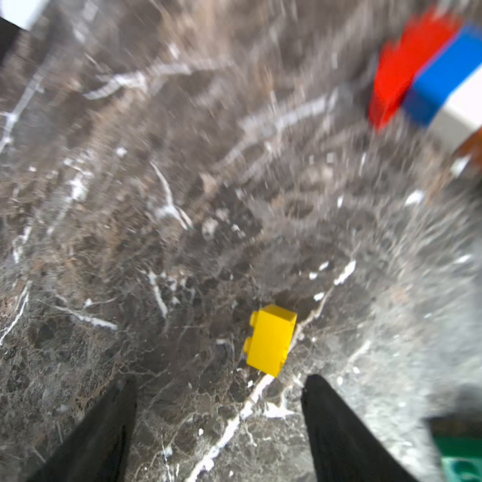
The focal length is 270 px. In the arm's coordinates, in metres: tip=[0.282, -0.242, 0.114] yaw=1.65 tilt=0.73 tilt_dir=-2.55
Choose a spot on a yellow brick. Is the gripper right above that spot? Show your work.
Yellow brick: pixel (270, 340)
Going straight down, the gripper lands at: (264, 341)
Error right in the image ≈ 0.004 m
Error up in the image ≈ 0.001 m
Image right, in the arm's axes = (cos(yaw), sin(yaw)) = (cos(1.65), sin(1.65)) = (-0.079, 0.997)
Image up, in the arm's axes = (-sin(yaw), cos(yaw)) = (-0.997, -0.079)
Move = error right * image right + error up * image up = 0.004 * (-0.079, 0.997) + 0.001 * (-0.997, -0.079) = (-0.001, 0.004) m
Target = tip + move = (0.282, -0.242) + (-0.001, 0.004) = (0.281, -0.238) m
Distance to move = sqrt((-0.001)^2 + 0.004^2) = 0.004 m
Lined up (within 0.02 m)? 0.004 < 0.02, so yes
